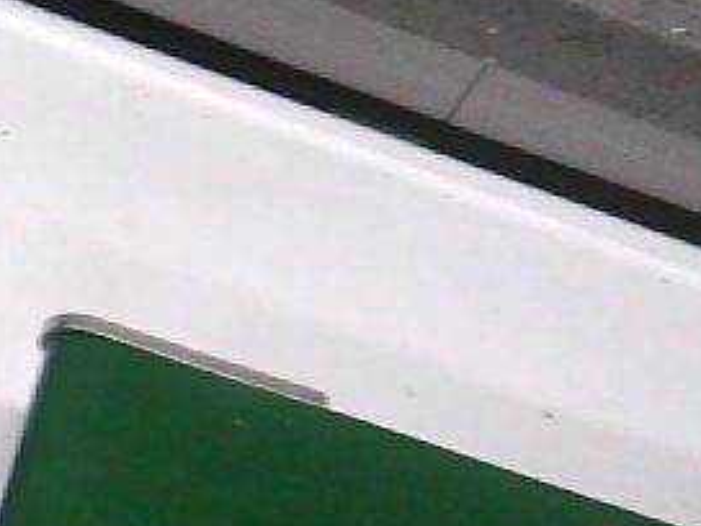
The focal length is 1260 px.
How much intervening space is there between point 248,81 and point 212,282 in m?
0.102

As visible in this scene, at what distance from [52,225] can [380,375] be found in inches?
5.03

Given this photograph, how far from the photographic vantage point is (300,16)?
0.487 meters

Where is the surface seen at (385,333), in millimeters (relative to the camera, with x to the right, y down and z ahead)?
(13, 26, 466)

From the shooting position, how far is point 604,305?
0.516 metres

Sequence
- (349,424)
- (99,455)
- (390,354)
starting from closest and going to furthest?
(99,455) < (349,424) < (390,354)

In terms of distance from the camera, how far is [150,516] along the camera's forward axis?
0.318 meters

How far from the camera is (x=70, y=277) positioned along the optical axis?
1.398ft

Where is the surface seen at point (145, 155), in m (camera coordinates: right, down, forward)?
(-0.076, -0.040, 0.468)

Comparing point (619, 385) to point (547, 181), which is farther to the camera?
point (547, 181)

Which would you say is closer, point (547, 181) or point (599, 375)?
point (599, 375)

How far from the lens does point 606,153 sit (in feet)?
1.737

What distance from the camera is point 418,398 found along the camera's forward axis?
17.93 inches

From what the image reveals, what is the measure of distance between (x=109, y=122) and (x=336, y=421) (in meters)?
0.174

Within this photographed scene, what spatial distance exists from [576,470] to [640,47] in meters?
0.151

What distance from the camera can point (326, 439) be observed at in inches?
13.82

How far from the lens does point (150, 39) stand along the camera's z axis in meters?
0.502

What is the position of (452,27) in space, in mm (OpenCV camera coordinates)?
(36, -84, 469)

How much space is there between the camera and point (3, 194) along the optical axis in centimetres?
43.5

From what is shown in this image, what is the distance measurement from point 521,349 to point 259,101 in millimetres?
141

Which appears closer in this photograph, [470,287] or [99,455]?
[99,455]

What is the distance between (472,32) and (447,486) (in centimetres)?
18.4

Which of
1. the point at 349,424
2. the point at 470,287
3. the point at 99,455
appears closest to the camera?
the point at 99,455
